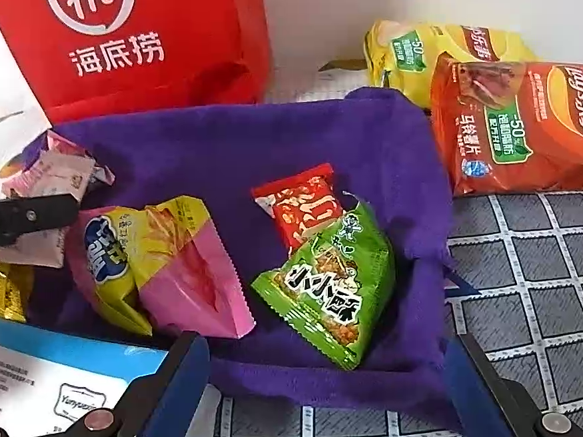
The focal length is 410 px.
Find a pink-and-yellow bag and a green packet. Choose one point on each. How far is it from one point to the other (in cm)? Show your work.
Pink-and-yellow bag: at (158, 266), depth: about 19.5 cm
Green packet: at (332, 280), depth: about 20.5 cm
Offset across the image: about 8.8 cm
Depth offset = 20.5 - 19.5 = 1.0 cm
Straight-line distance = sqrt(offset across the image^2 + depth offset^2) = sqrt(8.8^2 + 1.0^2) = 8.9 cm
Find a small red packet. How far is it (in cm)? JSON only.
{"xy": [305, 206], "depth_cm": 24.9}
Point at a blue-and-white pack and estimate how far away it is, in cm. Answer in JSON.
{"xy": [52, 380], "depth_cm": 14.7}
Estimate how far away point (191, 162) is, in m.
0.310
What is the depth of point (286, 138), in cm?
30.5
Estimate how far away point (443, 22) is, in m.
0.390
